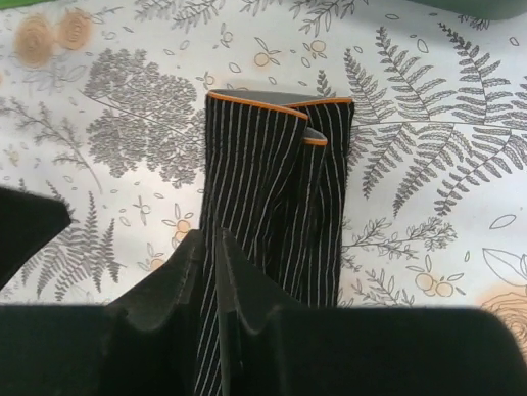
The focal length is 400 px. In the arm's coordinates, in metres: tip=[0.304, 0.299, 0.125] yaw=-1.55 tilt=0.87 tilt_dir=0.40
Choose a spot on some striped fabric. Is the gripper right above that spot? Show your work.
Striped fabric: at (270, 172)
Where the gripper would land: (265, 212)
Gap right in the picture ≈ 0.002 m
Gap up in the picture ≈ 0.021 m
Picture right, in the arm's axes = (cos(yaw), sin(yaw)) = (cos(-1.55), sin(-1.55)) = (0.021, -1.000)
Picture up, in the arm's axes = (-sin(yaw), cos(yaw)) = (1.000, 0.021)
Move = gap right · picture right + gap up · picture up = 0.002 · (0.021, -1.000) + 0.021 · (1.000, 0.021) = (0.021, -0.002) m
Target = tip + move = (0.304, 0.299) + (0.021, -0.002) = (0.325, 0.297) m
Length of the move = √(0.021² + (-0.002)²) = 0.021 m
Lined up (within 0.02 m)? 0.021 ≥ 0.02, so no
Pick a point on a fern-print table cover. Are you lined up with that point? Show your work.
Fern-print table cover: at (73, 95)
Where the gripper would land: (265, 212)
Gap right in the picture ≈ -0.159 m
Gap up in the picture ≈ 0.074 m
Picture right, in the arm's axes = (cos(yaw), sin(yaw)) = (cos(-1.55), sin(-1.55)) = (0.021, -1.000)
Picture up, in the arm's axes = (-sin(yaw), cos(yaw)) = (1.000, 0.021)
Move = gap right · picture right + gap up · picture up = -0.159 · (0.021, -1.000) + 0.074 · (1.000, 0.021) = (0.071, 0.161) m
Target = tip + move = (0.304, 0.299) + (0.071, 0.161) = (0.375, 0.460) m
Length of the move = √(0.071² + 0.161²) = 0.176 m
Lined up (within 0.02 m)? 0.176 ≥ 0.02, so no
